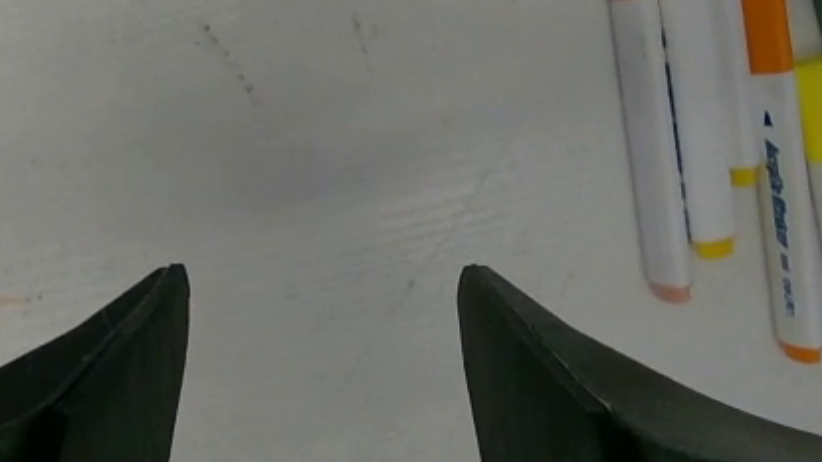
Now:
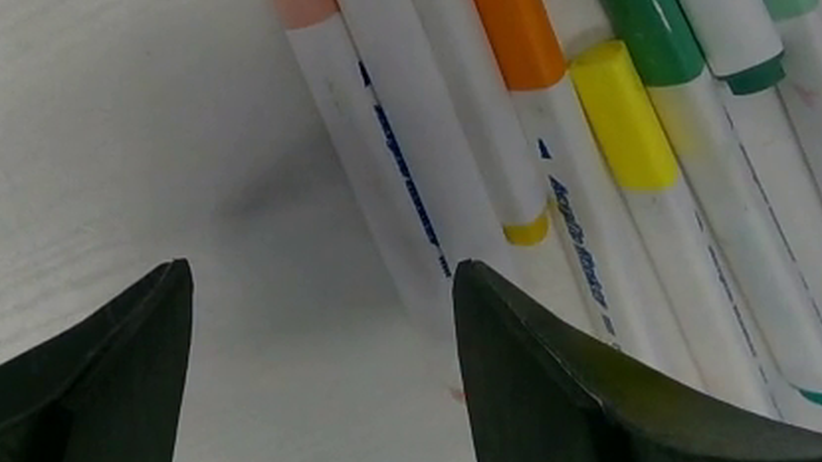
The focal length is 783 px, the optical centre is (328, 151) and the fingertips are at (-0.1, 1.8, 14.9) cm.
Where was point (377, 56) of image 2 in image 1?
[675, 28]
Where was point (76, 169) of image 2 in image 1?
[440, 70]
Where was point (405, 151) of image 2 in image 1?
[676, 99]
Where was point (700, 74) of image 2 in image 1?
out of view
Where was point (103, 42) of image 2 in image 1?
out of view
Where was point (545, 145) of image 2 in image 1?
[769, 116]
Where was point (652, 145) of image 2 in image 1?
out of view
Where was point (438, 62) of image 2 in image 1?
[713, 41]
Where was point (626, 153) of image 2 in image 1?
out of view
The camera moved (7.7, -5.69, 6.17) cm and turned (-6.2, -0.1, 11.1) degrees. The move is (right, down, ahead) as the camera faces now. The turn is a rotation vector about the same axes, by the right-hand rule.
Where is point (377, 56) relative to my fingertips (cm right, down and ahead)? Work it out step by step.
Same point in image 1: (675, 28)
Lens distortion: small
Without the rotation = (675, 28) rotated by (6.2, 0.1, -11.1) degrees = (647, -128)
Parallax in x = 647 - 377 = 270 px
Pixels from centre = 647 - 328 = 319 px
Depth = (focal length * move right - pixels from centre * move ahead) / parallax = (783 * 7.7 - 319 * 6.17) / 270 = (6029.1 - 1968.23) / 270 = 4060.87 / 270 = 15.0 cm
Right of the camera = (x - centre x) * depth / focal length = (377 - 328) * 15.0 / 783 = 0.9 cm
Down from the camera = (y - centre y) * depth / focal length = (56 - 151) * 15.0 / 783 = -1.8 cm
Offset = (right, down, depth) - fingertips = (0.9, -1.8, 15.0) - (-0.1, 1.8, 14.9) = (1.0, -3.6, 0.1) cm
Between the fingers? no
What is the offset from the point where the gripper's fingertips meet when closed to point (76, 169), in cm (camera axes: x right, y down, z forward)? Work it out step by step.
Same point in image 1: (440, 70)
Lens distortion: small
Without the rotation = (440, 70) rotated by (6.2, 0.1, -11.1) degrees = (417, -37)
Parallax in x = 417 - 76 = 341 px
Pixels from centre = 417 - 328 = 89 px
Depth = (focal length * move right - pixels from centre * move ahead) / parallax = (783 * 7.7 - 89 * 6.17) / 341 = (6029.1 - 549.13) / 341 = 5479.97 / 341 = 16.1 cm
Right of the camera = (x - centre x) * depth / focal length = (76 - 328) * 16.1 / 783 = -5.2 cm
Down from the camera = (y - centre y) * depth / focal length = (169 - 151) * 16.1 / 783 = 0.4 cm
Offset = (right, down, depth) - fingertips = (-5.2, 0.4, 16.1) - (-0.1, 1.8, 14.9) = (-5.1, -1.4, 1.2) cm
Between the fingers? no
